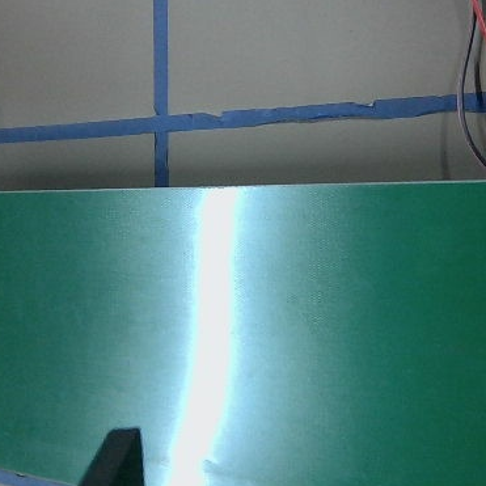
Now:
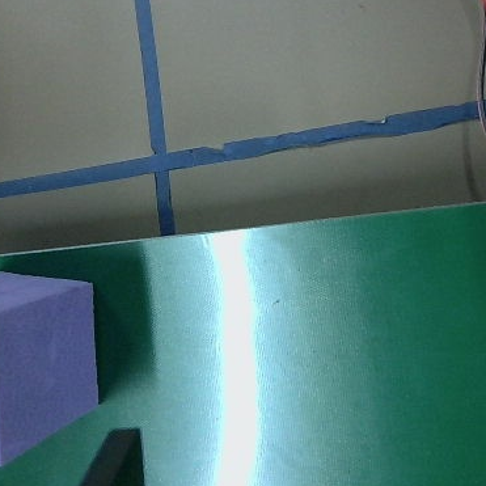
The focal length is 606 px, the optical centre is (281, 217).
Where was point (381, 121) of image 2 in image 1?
[369, 104]
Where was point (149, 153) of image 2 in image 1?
[152, 114]
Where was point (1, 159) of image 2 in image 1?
[11, 106]
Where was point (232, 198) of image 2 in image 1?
[224, 163]
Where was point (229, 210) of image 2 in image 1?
[221, 174]
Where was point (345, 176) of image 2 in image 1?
[330, 152]
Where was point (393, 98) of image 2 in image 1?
[382, 84]
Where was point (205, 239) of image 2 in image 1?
[194, 193]
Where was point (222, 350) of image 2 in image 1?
[199, 296]
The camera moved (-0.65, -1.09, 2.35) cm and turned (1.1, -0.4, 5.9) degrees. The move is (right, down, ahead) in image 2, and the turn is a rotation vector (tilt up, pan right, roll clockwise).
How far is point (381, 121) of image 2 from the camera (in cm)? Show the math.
Match in image 1: (369, 104)
Lens distortion: small
Without the rotation = (369, 104) rotated by (-1.1, 0.4, -5.9) degrees = (362, 107)
Parallax in x = 362 − 381 = -19 px
Pixels from centre = 362 − 281 = 81 px
Depth = (focal length × move right − pixels from centre × move ahead) ÷ parallax = (606 × (-0.65) − 81 × 2.35) ÷ (-19) = (-393.9 − 190.35) ÷ (-19) = -584.25 ÷ (-19) = 30.8 cm
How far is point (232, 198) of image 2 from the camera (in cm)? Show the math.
Match in image 1: (224, 163)
Lens distortion: small
Without the rotation = (224, 163) rotated by (-1.1, 0.4, -5.9) degrees = (224, 181)
Parallax in y = 181 − 198 = -17 px
Pixels from centre = 181 − 217 = -36 px
Depth = (focal length × move down − pixels from centre × move ahead) ÷ parallax = (606 × (-1.09) − (-36) × 2.35) ÷ (-17) = (-660.54 − (-84.6)) ÷ (-17) = -575.94 ÷ (-17) = 33.9 cm
